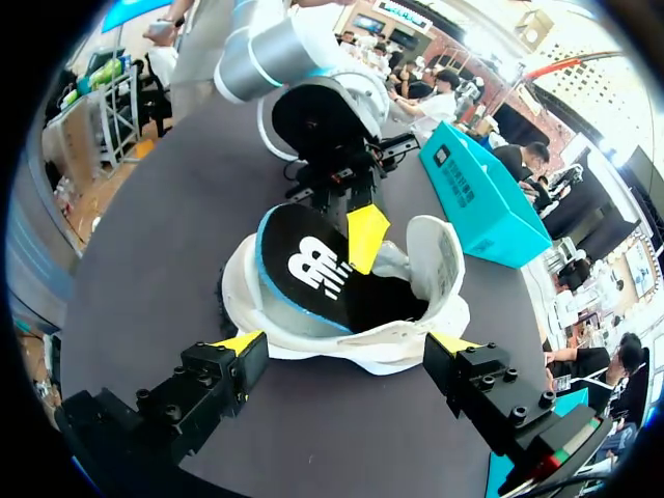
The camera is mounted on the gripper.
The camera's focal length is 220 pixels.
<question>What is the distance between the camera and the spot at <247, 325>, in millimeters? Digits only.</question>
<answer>133</answer>
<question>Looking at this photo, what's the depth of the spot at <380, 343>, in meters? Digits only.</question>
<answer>0.149</answer>
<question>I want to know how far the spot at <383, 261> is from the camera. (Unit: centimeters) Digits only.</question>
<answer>18.6</answer>
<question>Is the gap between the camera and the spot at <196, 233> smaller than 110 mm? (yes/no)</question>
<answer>no</answer>
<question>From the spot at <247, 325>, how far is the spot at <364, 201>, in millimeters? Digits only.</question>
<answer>117</answer>
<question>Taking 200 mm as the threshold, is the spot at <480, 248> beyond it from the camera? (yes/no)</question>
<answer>yes</answer>
